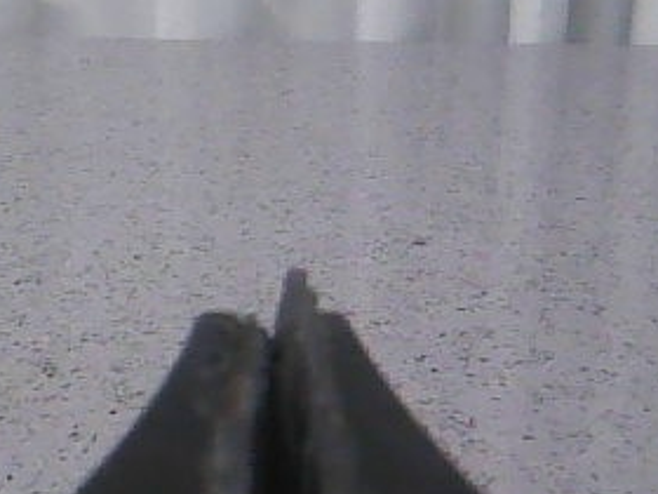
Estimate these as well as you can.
Input: Please identify which of the spot at pixel (602, 182) and the spot at pixel (182, 17) is nearest the camera.
Output: the spot at pixel (602, 182)
Input: From the camera's viewpoint, is the spot at pixel (494, 398) closer in than the spot at pixel (36, 132)? (Y/N)
Output: Y
Input: Which is nearest the camera out of the spot at pixel (278, 236) and the spot at pixel (135, 415)?
Output: the spot at pixel (135, 415)
